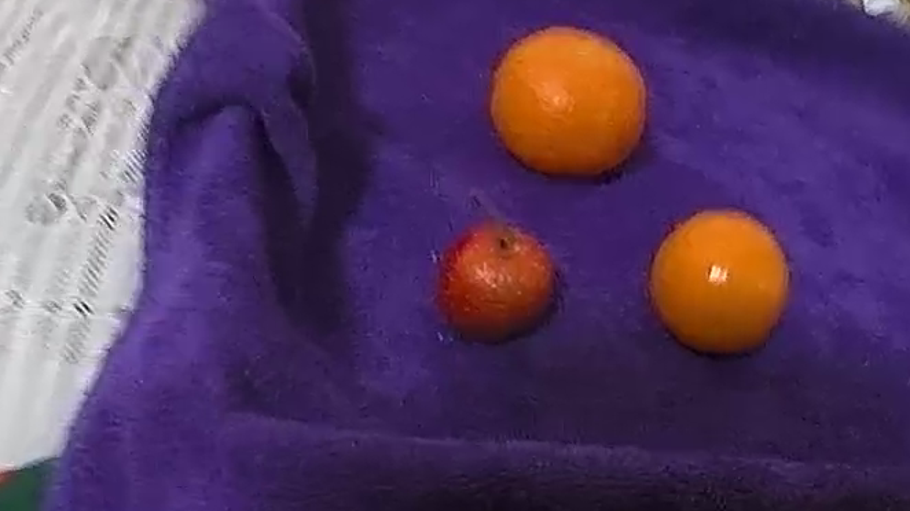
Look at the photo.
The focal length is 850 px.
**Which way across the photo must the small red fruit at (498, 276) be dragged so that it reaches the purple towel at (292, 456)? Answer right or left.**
Left

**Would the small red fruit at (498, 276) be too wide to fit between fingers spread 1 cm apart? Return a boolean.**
True

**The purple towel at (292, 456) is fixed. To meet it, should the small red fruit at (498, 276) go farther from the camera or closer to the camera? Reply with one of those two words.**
Closer

